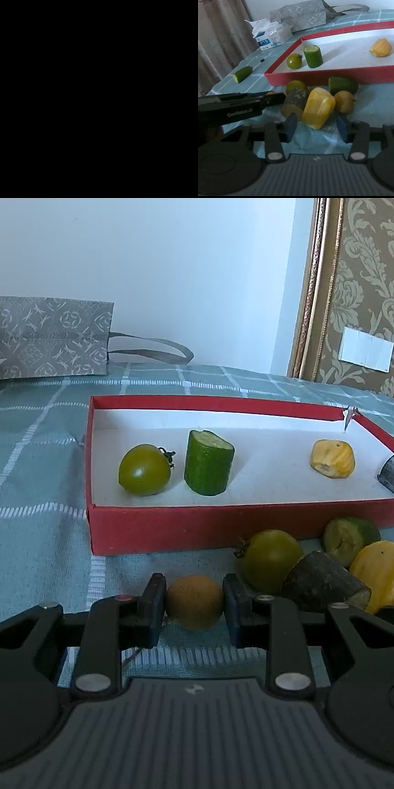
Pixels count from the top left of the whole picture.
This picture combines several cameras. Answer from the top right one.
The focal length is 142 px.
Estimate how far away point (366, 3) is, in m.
0.678
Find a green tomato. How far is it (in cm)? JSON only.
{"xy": [296, 85], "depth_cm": 21.3}
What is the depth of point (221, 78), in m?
0.895
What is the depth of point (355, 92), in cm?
19.4
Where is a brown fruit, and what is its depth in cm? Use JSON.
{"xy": [344, 101], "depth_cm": 16.2}
